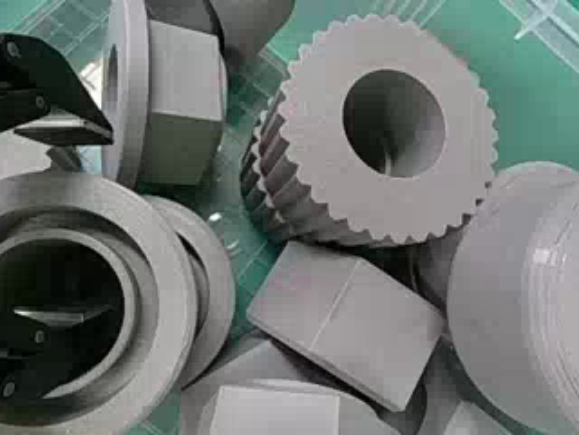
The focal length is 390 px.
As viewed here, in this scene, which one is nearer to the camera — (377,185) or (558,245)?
(558,245)

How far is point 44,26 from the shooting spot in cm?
24.7

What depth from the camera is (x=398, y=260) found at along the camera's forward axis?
0.728 feet

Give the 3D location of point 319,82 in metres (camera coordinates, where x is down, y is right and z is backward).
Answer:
(-0.057, 0.013, -0.166)

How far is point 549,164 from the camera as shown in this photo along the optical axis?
0.634ft

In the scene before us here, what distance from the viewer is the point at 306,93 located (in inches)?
6.47

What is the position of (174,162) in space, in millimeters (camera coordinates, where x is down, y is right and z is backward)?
(-28, -58, -194)

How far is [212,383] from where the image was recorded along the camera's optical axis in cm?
19.0

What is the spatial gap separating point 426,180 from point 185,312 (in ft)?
0.379

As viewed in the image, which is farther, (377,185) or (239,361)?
(239,361)

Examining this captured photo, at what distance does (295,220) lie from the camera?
0.632ft

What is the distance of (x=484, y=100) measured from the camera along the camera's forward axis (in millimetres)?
187

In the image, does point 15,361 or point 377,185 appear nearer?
point 15,361

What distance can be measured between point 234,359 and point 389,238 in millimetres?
98

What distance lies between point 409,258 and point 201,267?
0.368ft

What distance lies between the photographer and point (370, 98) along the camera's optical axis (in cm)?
20.1

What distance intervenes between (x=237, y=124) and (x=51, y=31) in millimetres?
134

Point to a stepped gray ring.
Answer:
(178,307)
